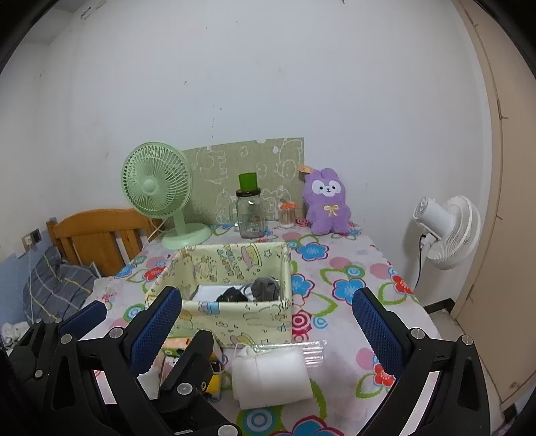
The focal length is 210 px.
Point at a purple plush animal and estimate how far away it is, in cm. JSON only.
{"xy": [324, 193], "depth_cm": 58.1}
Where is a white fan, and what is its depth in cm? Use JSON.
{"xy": [442, 250], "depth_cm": 51.7}
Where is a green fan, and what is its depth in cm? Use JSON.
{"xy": [155, 173], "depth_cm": 44.7}
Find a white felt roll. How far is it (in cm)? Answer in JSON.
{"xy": [274, 377], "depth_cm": 18.7}
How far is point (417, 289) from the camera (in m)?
0.878
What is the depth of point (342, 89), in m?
0.539
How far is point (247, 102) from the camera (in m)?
0.574
